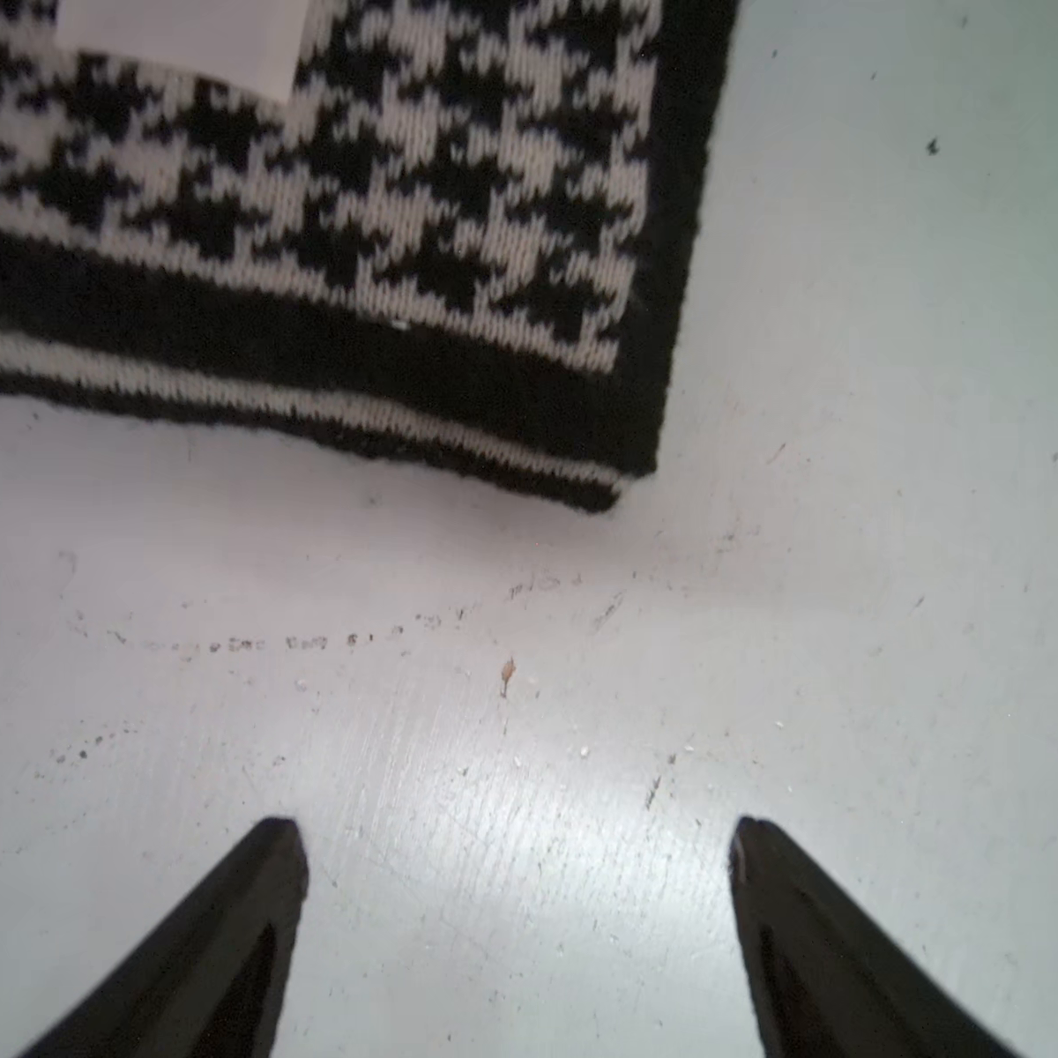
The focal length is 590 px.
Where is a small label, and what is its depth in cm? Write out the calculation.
Pixel: (237, 41)
Edges: (95, 51), (299, 51)
Size in pixels = 299 - 95 = 204 px
True size: about 4.1 cm
Distance from the camera = focal length * true size / size in pixels = 590 * 4.1 / 204 = 11.9 cm
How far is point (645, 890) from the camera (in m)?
0.183
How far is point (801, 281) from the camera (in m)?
0.176
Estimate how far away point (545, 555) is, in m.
0.177
